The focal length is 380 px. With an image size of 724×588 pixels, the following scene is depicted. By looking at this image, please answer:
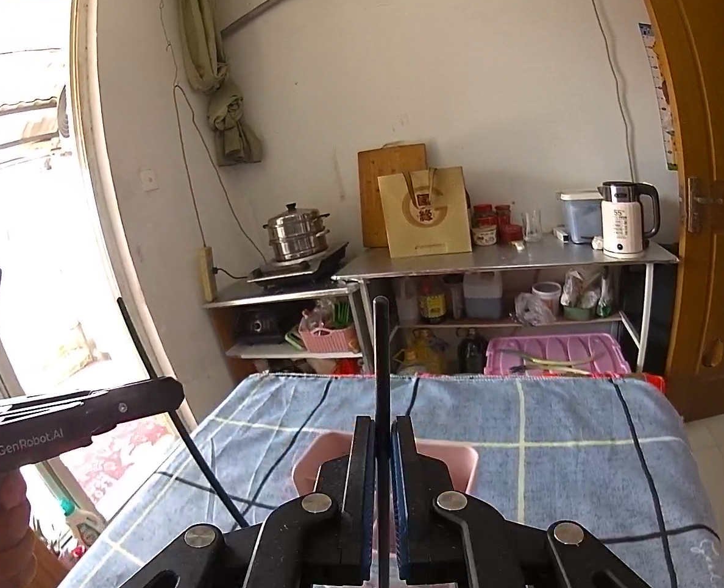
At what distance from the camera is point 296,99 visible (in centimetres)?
161.9

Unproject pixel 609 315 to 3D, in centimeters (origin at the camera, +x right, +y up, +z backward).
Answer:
(102.1, -6.3, -130.8)

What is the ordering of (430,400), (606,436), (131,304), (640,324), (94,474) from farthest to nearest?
(94,474) → (131,304) → (640,324) → (430,400) → (606,436)

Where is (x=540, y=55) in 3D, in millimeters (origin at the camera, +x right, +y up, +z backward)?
(720, 1026, -1204)

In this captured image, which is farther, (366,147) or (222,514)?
(366,147)

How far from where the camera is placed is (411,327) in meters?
1.639

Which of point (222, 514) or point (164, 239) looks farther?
point (164, 239)

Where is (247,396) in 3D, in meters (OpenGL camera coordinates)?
(-0.226, -0.197, -0.690)

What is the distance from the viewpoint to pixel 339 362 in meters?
1.717

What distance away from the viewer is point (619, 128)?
118.7 centimetres

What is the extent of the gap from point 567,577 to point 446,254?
137.4 centimetres

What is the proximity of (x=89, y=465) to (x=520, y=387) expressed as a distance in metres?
2.176

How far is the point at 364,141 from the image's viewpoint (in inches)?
63.11

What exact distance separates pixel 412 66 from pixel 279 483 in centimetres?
161.3

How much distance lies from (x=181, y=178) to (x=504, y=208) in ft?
4.541

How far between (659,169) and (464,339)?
3.984 feet

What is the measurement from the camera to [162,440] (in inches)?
65.86

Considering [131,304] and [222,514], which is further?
[131,304]

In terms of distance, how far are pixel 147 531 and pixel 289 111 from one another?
1753 millimetres

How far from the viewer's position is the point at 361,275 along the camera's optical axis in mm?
1300

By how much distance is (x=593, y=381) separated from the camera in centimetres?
50.2

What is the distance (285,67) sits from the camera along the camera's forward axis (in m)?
1.573

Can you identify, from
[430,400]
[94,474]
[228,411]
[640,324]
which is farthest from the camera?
[94,474]
